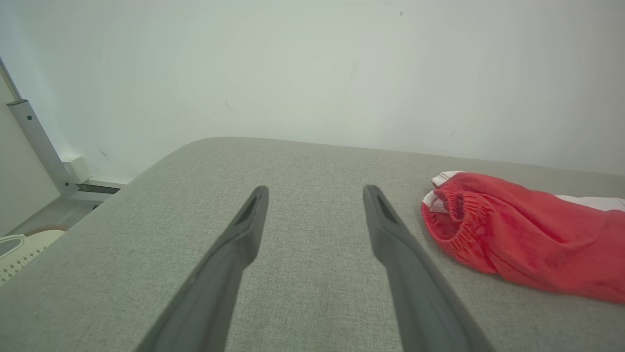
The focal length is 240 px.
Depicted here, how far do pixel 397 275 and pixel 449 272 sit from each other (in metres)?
0.197

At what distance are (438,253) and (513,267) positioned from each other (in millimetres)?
64

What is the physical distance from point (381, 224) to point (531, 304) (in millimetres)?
232

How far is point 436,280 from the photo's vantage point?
63mm

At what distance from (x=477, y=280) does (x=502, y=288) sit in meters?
0.023

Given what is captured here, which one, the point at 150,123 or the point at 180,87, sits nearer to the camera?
the point at 180,87

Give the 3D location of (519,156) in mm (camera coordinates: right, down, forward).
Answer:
(539, -78, 599)

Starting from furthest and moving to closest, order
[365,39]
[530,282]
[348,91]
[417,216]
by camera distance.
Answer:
1. [348,91]
2. [365,39]
3. [417,216]
4. [530,282]

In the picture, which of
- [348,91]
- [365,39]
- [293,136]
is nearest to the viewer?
[365,39]

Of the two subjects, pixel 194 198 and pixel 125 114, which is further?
pixel 125 114

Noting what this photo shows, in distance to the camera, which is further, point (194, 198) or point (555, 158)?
point (555, 158)

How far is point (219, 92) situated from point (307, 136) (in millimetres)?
254

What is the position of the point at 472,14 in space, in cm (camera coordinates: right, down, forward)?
(32.6, -35.3, 46.3)

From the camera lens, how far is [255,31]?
1.731 ft

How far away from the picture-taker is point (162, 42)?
22.07 inches

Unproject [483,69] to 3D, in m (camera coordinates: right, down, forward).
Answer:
(0.379, -0.262, 0.511)

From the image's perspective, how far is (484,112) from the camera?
1.827 ft

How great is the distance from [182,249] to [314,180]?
0.188 metres

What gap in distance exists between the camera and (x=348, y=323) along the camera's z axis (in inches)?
7.59

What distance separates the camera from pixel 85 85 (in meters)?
0.640

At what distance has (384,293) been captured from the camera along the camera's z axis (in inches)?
8.33

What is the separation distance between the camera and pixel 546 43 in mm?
469

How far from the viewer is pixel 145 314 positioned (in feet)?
0.625
